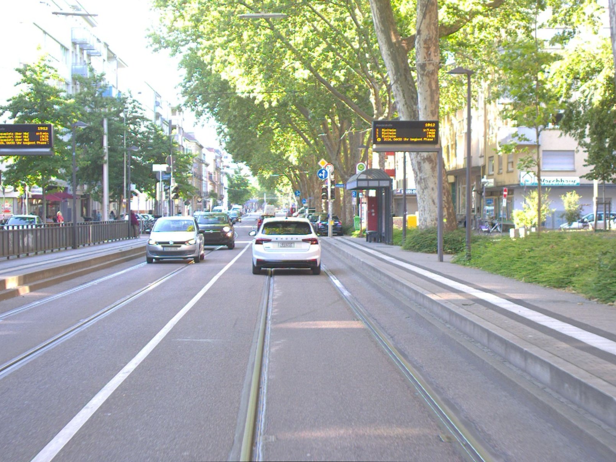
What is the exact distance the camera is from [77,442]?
8.73 meters

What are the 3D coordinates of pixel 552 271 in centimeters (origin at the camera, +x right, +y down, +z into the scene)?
(418, 69, 2265)

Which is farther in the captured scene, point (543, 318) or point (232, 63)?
point (232, 63)

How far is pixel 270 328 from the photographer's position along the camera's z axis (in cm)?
1772

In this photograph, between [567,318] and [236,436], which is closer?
[236,436]

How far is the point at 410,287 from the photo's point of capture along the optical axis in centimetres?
2292

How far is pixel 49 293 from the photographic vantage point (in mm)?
24952

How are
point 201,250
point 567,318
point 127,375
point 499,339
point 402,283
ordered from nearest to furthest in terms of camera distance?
1. point 127,375
2. point 499,339
3. point 567,318
4. point 402,283
5. point 201,250

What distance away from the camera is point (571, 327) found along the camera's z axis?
13.9 m

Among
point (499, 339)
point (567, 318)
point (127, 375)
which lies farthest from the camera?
point (567, 318)

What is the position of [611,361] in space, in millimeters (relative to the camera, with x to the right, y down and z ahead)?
(2452, 1045, 10676)

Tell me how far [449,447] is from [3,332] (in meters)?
9.73

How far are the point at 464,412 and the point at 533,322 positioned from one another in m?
4.23

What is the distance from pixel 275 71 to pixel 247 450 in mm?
56154

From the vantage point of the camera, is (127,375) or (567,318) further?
(567,318)

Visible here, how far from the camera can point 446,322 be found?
54.8ft

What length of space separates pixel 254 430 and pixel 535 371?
9.71 ft

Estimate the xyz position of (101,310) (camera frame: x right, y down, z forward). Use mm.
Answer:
(-3263, 1240, 20769)

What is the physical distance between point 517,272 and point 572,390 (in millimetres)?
15574

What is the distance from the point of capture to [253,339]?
16.1 meters

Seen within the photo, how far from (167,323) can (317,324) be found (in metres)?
2.05

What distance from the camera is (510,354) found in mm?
12540

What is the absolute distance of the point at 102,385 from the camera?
11.6 m
